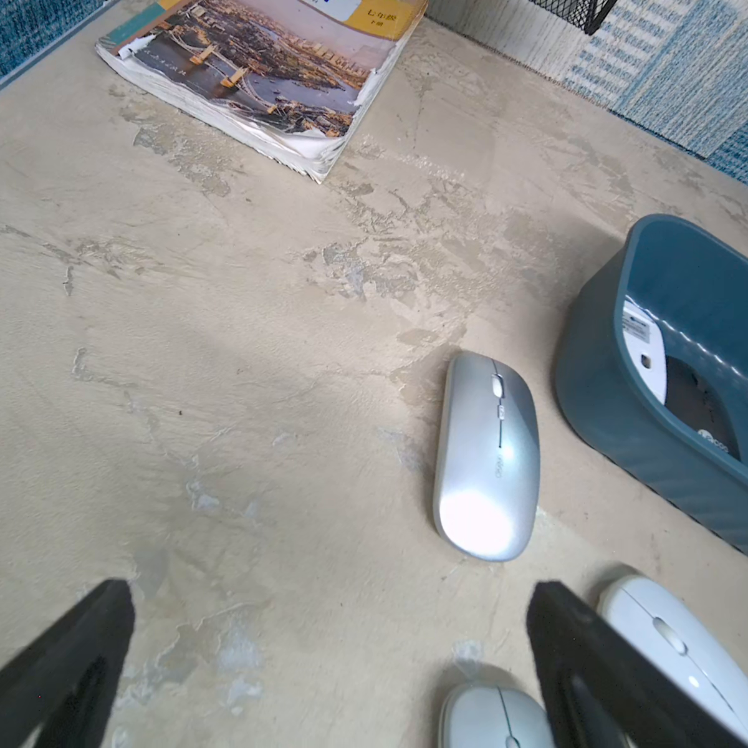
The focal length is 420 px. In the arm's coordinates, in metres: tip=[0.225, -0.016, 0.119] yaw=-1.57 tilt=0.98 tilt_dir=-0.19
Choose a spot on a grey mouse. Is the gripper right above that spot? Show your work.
Grey mouse: at (486, 474)
Going straight down, the gripper lands at: (272, 601)
Error right in the image ~ 0.100 m
Error up in the image ~ 0.051 m
Image right, in the arm's axes = (cos(yaw), sin(yaw)) = (cos(-1.57), sin(-1.57)) = (0.001, -1.000)
Image up, in the arm's axes = (-sin(yaw), cos(yaw)) = (1.000, 0.001)
Move = error right * image right + error up * image up = 0.100 * (0.001, -1.000) + 0.051 * (1.000, 0.001) = (0.051, -0.100) m
Goal = tip + move = (0.225, -0.016) + (0.051, -0.100) = (0.276, -0.116) m
Length of the move = sqrt(0.051**2 + (-0.100)**2) = 0.112 m
Lined up (within 0.02 m)? 0.112 >= 0.02, so no
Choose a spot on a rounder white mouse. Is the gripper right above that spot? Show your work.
Rounder white mouse: at (644, 611)
Going straight down, the gripper lands at: (272, 601)
Error right in the image ~ 0.187 m
Error up in the image ~ -0.006 m
Image right, in the arm's axes = (cos(yaw), sin(yaw)) = (cos(-1.57), sin(-1.57)) = (0.001, -1.000)
Image up, in the arm's axes = (-sin(yaw), cos(yaw)) = (1.000, 0.001)
Move = error right * image right + error up * image up = 0.187 * (0.001, -1.000) + (-0.006) * (1.000, 0.001) = (-0.006, -0.187) m
Goal = tip + move = (0.225, -0.016) + (-0.006, -0.187) = (0.219, -0.203) m
Length of the move = sqrt((-0.006)**2 + (-0.187)**2) = 0.187 m
Lined up (within 0.02 m)? 0.187 >= 0.02, so no
